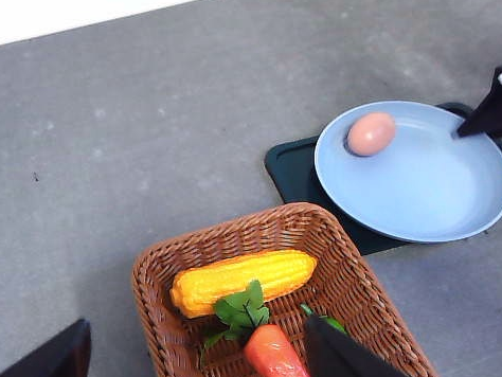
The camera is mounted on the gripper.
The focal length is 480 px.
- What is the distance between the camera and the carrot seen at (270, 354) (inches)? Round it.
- Approx. 15 in
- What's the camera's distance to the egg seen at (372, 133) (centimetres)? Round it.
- Approx. 54 cm
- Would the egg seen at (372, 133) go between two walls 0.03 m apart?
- No
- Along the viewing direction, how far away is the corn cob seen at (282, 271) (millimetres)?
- Approx. 434 mm
